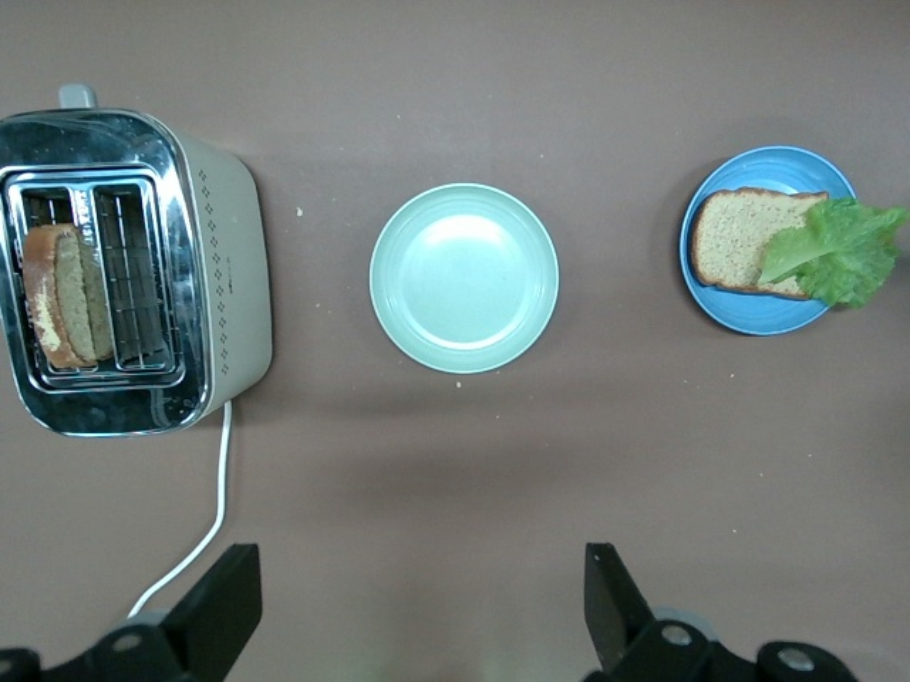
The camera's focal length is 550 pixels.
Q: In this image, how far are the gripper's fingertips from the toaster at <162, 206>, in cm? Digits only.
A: 35.9
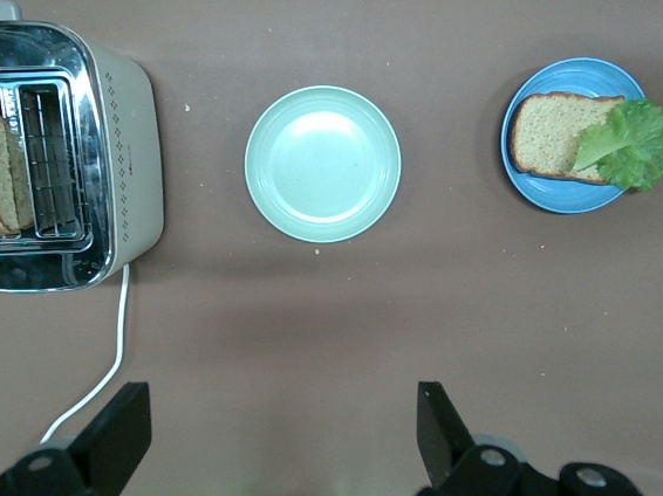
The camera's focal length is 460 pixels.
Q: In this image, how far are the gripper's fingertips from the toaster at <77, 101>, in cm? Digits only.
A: 35.4
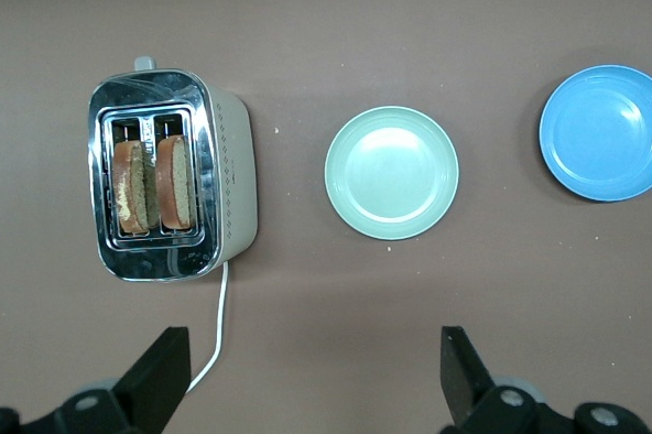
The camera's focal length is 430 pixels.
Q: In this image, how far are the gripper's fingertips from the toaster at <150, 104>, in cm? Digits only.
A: 41.6
